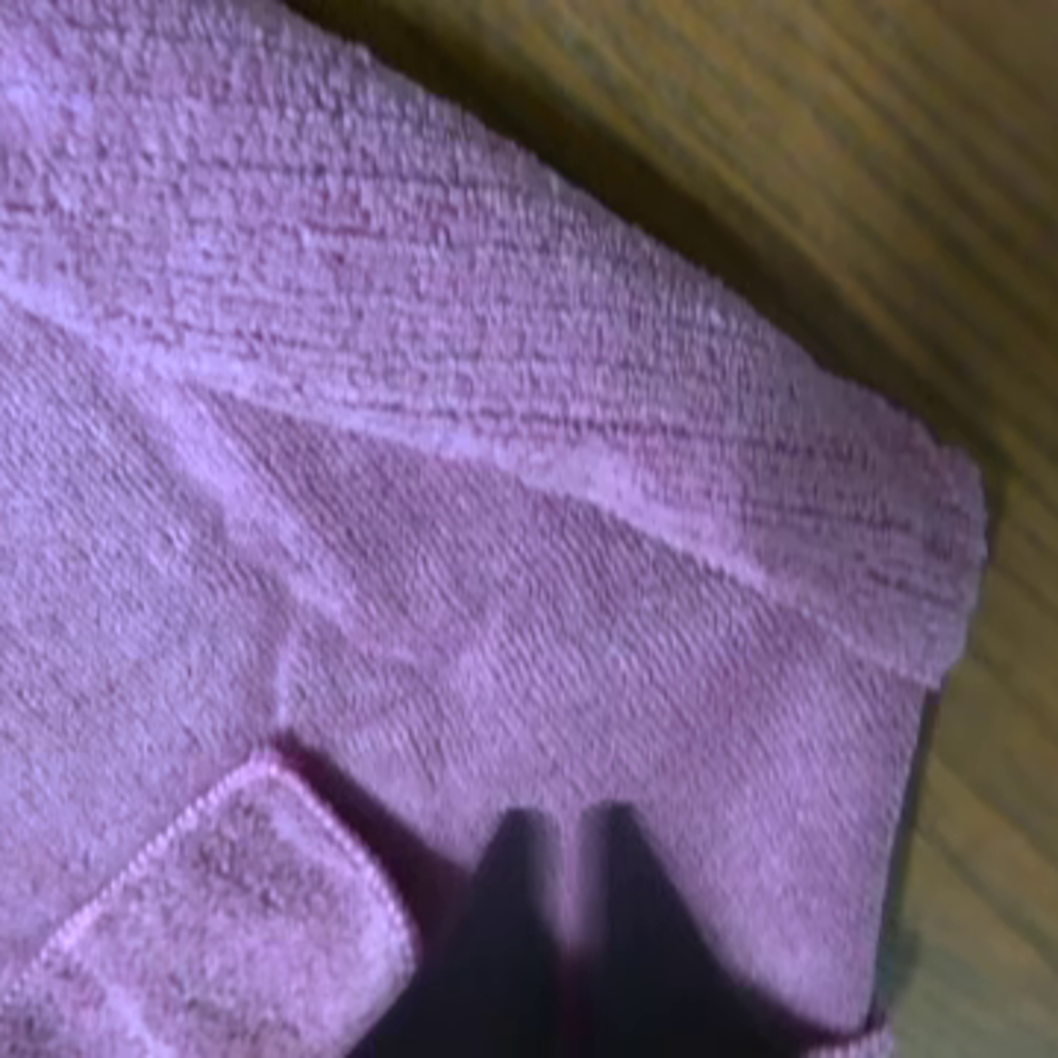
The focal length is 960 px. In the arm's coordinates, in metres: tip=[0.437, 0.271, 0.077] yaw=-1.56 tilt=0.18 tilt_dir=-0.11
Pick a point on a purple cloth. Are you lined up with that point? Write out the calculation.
Purple cloth: pixel (201, 442)
Spot straight below the gripper: (547, 612)
Gap right in the picture ≈ -0.061 m
Gap up in the picture ≈ 0.030 m
Picture right, in the arm's axes = (cos(yaw), sin(yaw)) = (cos(-1.56), sin(-1.56)) = (0.011, -1.000)
Picture up, in the arm's axes = (-sin(yaw), cos(yaw)) = (1.000, 0.011)
Move = gap right × picture right + gap up × picture up = -0.061 × (0.011, -1.000) + 0.030 × (1.000, 0.011) = (0.029, 0.061) m
Goal = tip + move = (0.437, 0.271) + (0.029, 0.061) = (0.466, 0.332) m
Length of the move = √(0.029² + 0.061²) = 0.068 m
Lined up (within 0.02 m)? 0.068 ≥ 0.02, so no
